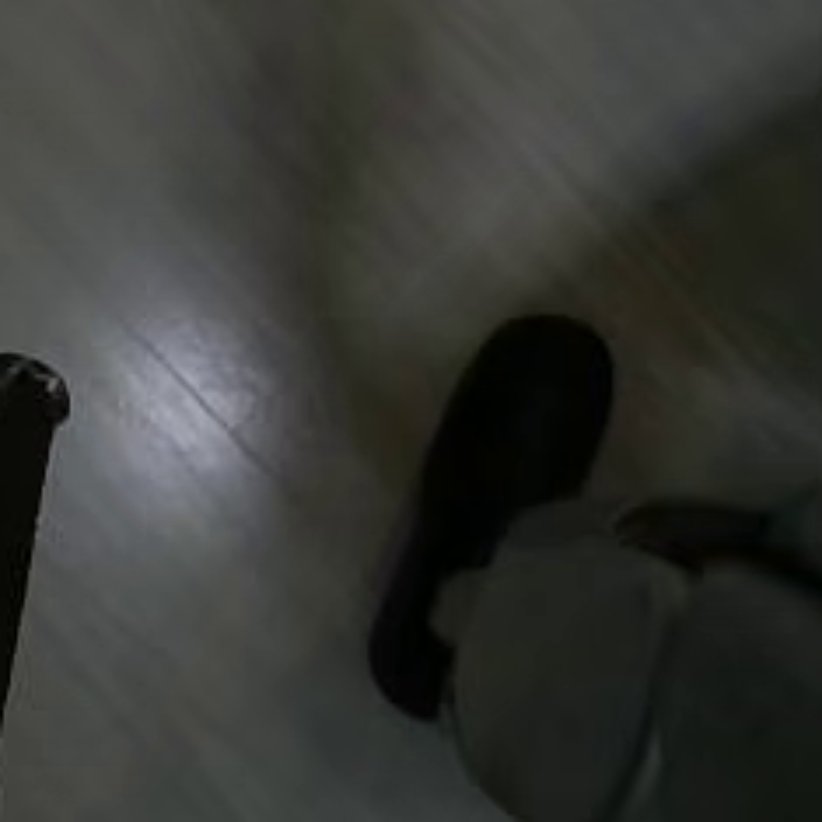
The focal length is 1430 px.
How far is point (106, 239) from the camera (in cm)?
60.1
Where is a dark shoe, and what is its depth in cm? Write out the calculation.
Location: (529, 404)
Edges: (389, 696), (575, 324)
Span in pixels = √((575 − 389)² + (696 − 324)²) = 416 px
True span ≈ 17.3 cm
Distance from the camera = focal length × true span / span in pixels = 1430 × 17.3 / 416 = 59.5 cm
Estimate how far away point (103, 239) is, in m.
0.60
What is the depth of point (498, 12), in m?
0.61
